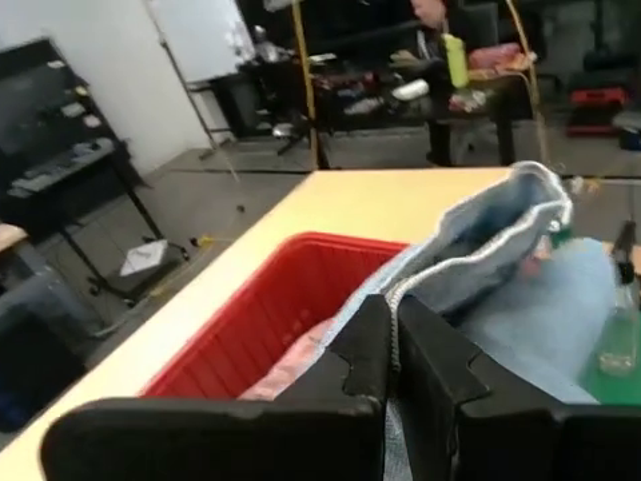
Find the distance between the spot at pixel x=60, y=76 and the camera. Depth: 236.7 cm.
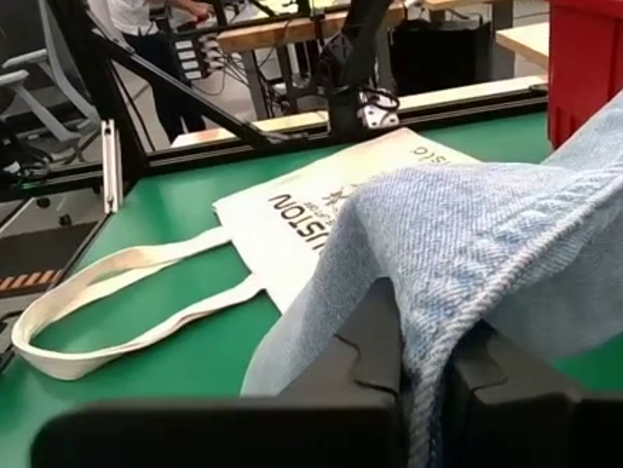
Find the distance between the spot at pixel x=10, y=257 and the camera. Depth: 266.3 cm.
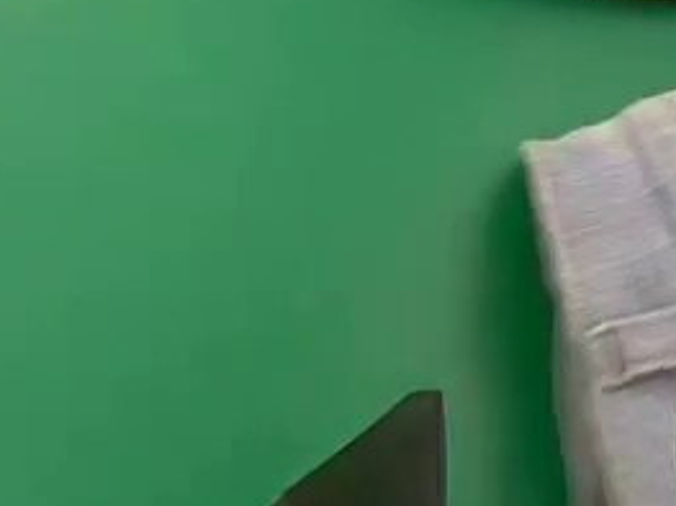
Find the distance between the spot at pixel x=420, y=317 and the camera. Depth: 23.1 cm.
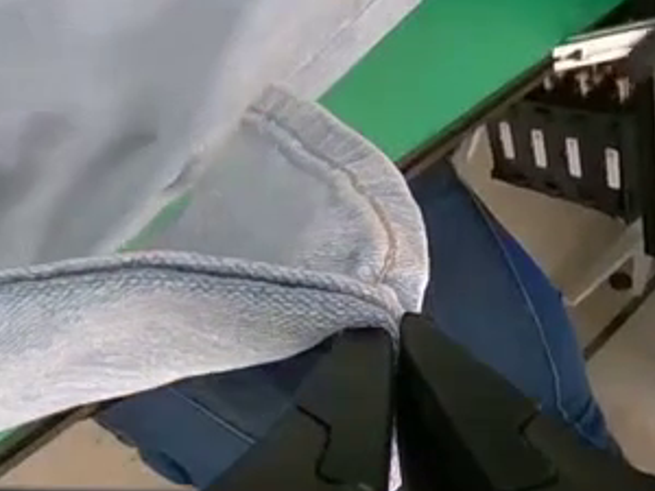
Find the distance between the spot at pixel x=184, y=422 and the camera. Depth: 64.4 cm.
